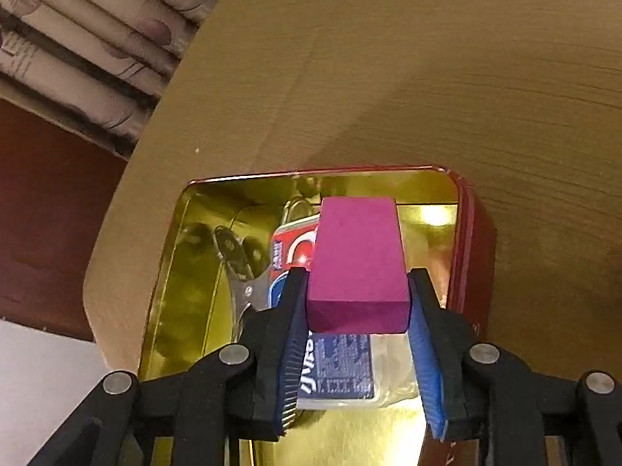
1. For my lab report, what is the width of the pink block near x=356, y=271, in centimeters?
My estimate is 2.8 cm.
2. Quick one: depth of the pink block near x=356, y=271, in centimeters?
I'd say 11.5 cm.
